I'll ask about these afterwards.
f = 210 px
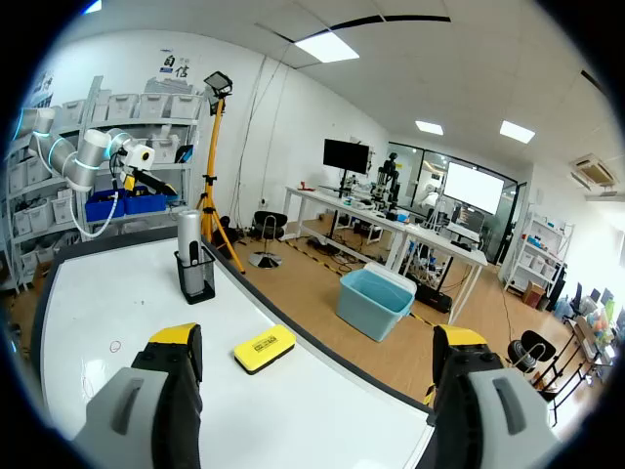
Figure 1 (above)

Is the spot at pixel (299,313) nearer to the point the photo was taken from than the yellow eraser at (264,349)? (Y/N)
N.
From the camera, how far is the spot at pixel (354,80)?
2.68 m.
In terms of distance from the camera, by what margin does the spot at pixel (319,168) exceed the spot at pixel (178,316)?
3.38 m.
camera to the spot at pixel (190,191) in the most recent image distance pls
1.66 m.
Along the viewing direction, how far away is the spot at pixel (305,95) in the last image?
2.83 m.
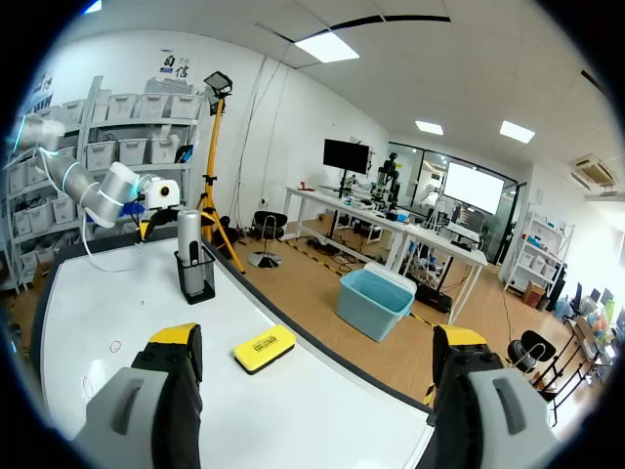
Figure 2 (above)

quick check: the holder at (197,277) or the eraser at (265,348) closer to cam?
The eraser.
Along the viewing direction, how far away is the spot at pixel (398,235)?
1.73 m.
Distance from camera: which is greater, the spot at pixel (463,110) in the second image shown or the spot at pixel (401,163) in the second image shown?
The spot at pixel (401,163) in the second image shown.
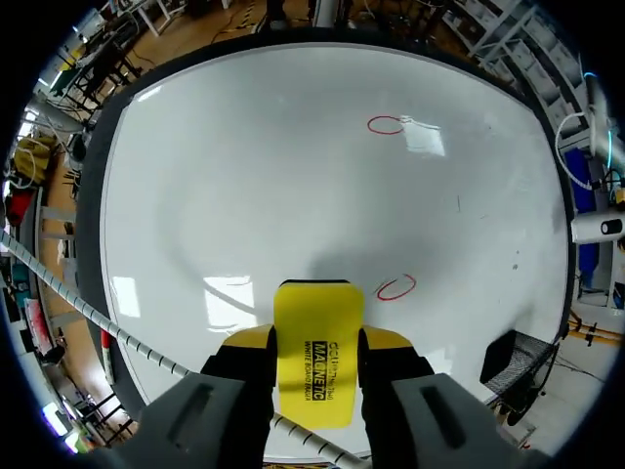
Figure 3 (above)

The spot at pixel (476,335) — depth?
0.18 m.
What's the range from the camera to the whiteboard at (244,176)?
0.17 m.
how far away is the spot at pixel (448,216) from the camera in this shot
0.18 m.
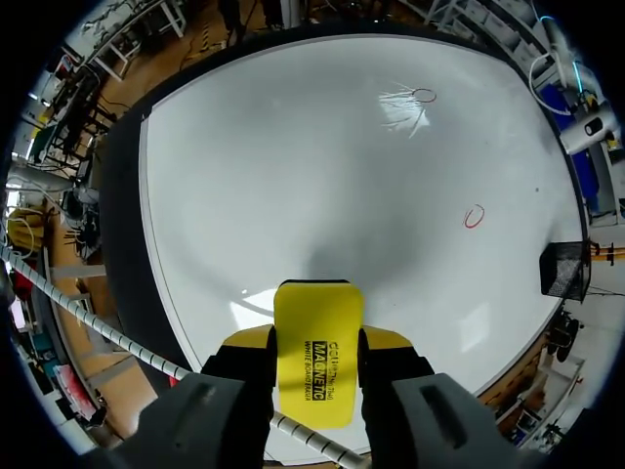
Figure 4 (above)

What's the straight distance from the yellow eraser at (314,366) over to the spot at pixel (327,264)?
0.10 m.
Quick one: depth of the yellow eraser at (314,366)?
0.09 m.
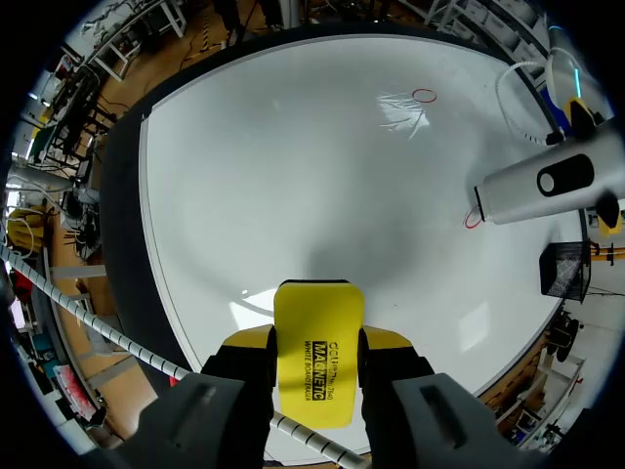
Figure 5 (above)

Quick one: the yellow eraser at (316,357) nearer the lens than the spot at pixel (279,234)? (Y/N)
Y.
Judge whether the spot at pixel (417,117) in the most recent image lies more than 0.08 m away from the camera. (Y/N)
Y.
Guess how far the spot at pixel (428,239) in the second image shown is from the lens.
1.51 m.
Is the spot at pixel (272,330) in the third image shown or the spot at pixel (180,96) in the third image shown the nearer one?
The spot at pixel (272,330) in the third image shown.
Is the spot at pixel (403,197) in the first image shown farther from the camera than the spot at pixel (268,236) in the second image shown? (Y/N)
Y.
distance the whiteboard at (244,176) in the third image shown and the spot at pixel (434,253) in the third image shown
0.19 m.
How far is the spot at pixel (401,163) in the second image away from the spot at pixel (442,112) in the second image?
2.55 m.
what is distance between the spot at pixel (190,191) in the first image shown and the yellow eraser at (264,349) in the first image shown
1.88 m.
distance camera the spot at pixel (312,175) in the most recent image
0.18 m.
